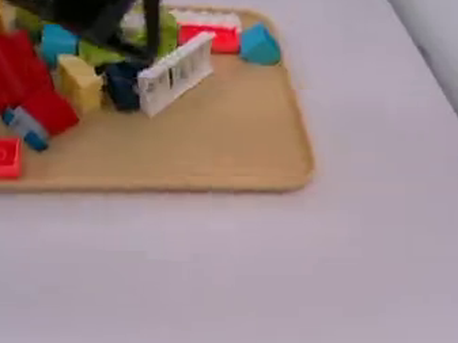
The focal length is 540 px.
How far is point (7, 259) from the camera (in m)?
0.39
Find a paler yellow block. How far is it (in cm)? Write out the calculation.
Location: (80, 84)
Edge pixels: (57, 59), (99, 105)
Apparent span = sqrt((99 - 57)^2 + (105 - 59)^2) = 62 px
Actual span: about 5.5 cm
Distance from the camera = focal length * actual span / apparent span = 540 * 5.5 / 62 = 47.9 cm
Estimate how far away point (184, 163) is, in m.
0.47
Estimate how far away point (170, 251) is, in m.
0.41
